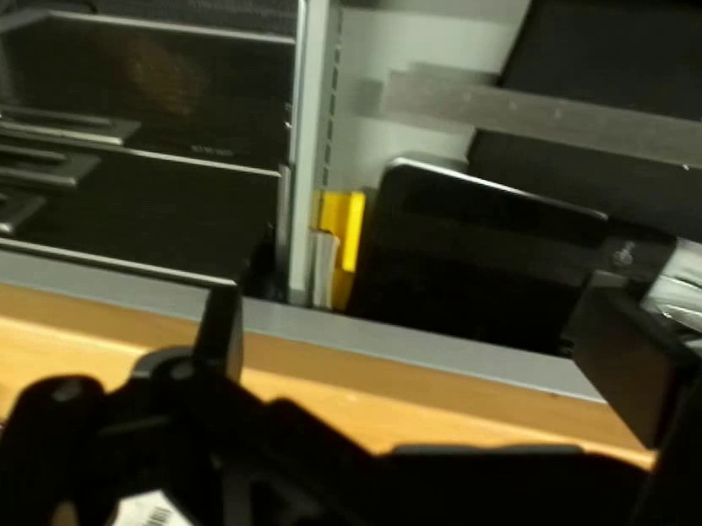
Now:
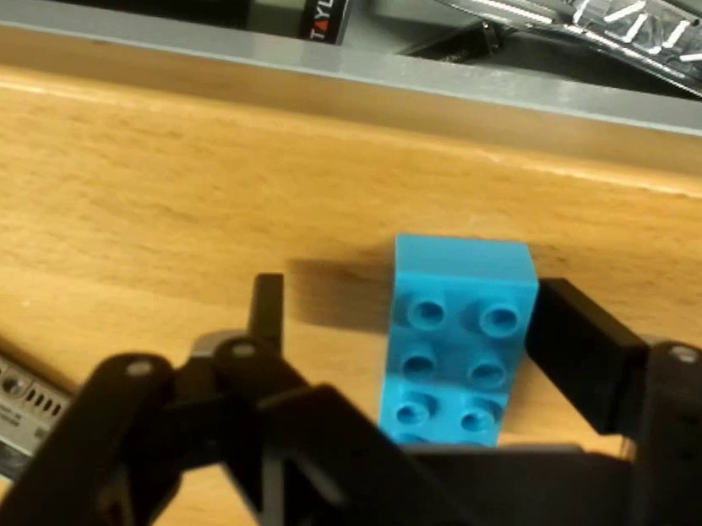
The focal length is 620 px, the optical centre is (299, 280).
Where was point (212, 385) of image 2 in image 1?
on the gripper
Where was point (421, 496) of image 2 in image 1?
on the gripper
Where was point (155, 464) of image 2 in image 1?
on the gripper
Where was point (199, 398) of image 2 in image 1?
on the gripper
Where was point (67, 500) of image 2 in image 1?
on the gripper
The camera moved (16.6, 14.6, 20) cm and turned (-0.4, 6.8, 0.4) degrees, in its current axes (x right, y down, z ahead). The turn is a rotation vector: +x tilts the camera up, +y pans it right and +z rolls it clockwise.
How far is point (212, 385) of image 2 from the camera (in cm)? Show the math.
In image 1: it moves with the camera, so can't triangulate
Depth by eye ~ 11.8 cm
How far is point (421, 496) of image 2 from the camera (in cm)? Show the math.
In image 1: it moves with the camera, so can't triangulate
Depth by eye ~ 7.4 cm
